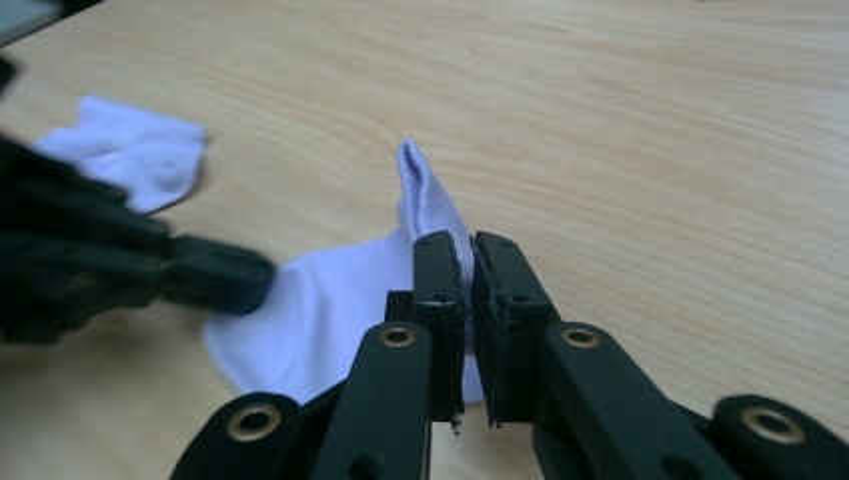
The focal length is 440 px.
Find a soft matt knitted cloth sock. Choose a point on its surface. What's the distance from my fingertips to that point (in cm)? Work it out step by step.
Where the fingertips would meet: at (458, 265), depth ≈ 11.2 cm
Soft matt knitted cloth sock: at (281, 349), depth ≈ 17.6 cm
Ahead = object depth − fingertip depth = 17.6 − 11.2 = 6.4 cm
Right of the fingertips ≈ -6.6 cm
Down from the fingertips ≈ 3.8 cm
Distance = √(ahead² + right² + down²) = √(6.4² + (-6.6)² + 3.8²) = 9.9 cm
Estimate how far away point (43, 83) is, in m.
0.366
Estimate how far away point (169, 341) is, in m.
0.187
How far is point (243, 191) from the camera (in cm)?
24.5
